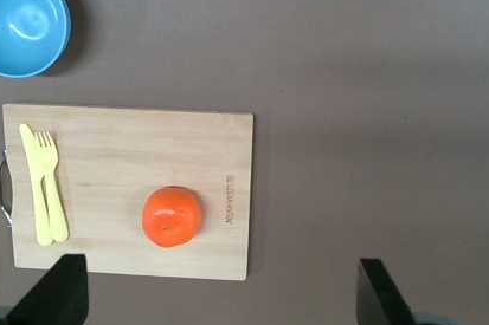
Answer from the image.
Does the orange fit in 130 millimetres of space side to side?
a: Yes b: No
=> a
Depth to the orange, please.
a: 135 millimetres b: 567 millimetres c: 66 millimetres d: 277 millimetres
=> b
